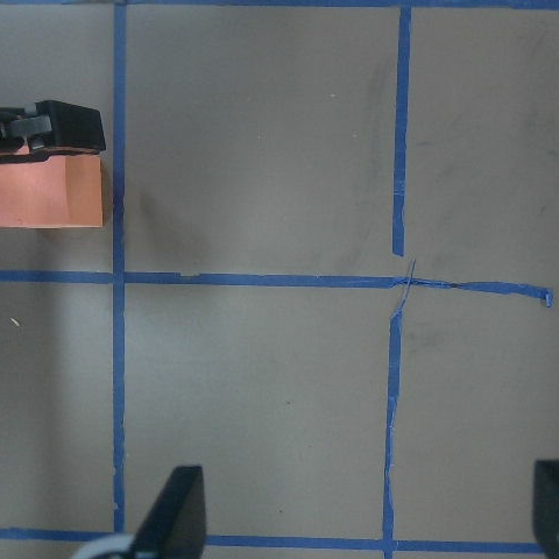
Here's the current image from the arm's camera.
How far ahead of the fingertips, in the direction they point, is the orange block?
[1] 12.9 centimeters [2] 26.3 centimeters [3] 53.4 centimeters
2

to point at the orange block how must the gripper move in left right and up down
[1] left: 22.1 centimeters and down: 9.9 centimeters [2] right: 22.1 centimeters and up: 9.9 centimeters [3] left: 22.1 centimeters and up: 9.9 centimeters [4] right: 22.1 centimeters and down: 9.9 centimeters
3

